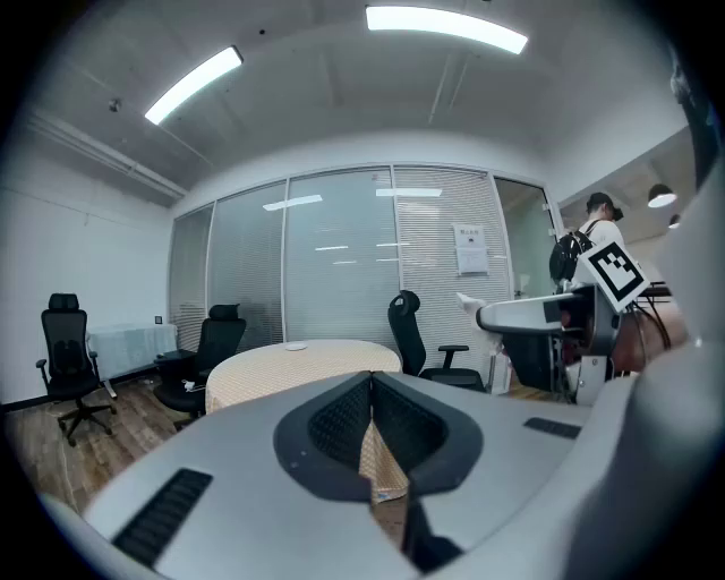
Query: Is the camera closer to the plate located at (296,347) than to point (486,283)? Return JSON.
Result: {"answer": true}
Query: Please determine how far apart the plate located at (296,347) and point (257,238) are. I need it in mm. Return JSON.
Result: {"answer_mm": 1222}
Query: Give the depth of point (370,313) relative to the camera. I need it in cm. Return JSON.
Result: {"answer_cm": 146.4}
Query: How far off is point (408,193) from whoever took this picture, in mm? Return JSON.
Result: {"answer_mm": 1484}
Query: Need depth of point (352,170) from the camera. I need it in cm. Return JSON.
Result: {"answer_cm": 153.0}
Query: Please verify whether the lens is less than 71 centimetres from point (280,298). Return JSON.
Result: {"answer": false}
